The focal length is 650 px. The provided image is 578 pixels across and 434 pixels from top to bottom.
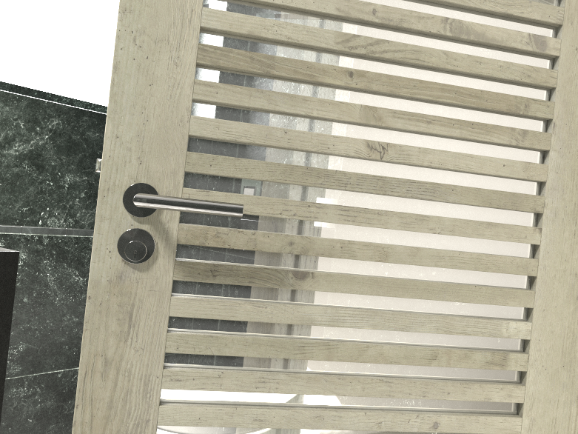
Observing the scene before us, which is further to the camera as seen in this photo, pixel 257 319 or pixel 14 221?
pixel 14 221

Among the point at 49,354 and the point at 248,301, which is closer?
the point at 248,301

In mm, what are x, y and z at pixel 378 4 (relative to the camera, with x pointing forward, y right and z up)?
(1234, 173, 409)

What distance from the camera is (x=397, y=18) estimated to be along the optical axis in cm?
124

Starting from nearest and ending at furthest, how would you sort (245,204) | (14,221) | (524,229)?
(245,204) → (524,229) → (14,221)

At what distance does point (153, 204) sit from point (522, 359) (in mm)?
792

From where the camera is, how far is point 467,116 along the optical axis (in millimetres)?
1285

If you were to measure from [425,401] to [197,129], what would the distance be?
0.70 m

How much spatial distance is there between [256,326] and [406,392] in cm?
32

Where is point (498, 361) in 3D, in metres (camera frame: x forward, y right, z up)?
(1.28, 0.43, -0.30)

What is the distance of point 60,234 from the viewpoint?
8.42ft

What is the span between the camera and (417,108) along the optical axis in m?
1.27

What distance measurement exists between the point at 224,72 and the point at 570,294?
830mm

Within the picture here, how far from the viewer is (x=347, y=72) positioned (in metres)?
1.23

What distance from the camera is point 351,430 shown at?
1.27 meters

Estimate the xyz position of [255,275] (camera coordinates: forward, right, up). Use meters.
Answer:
(1.21, -0.06, -0.11)

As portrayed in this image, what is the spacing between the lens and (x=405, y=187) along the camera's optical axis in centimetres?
125

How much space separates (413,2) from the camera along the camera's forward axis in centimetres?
126

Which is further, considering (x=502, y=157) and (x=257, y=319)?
(x=502, y=157)

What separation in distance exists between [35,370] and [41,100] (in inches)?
39.6

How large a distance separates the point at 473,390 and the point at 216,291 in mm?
550

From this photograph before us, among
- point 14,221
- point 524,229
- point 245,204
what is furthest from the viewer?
point 14,221

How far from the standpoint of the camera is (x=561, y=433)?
1.31 m
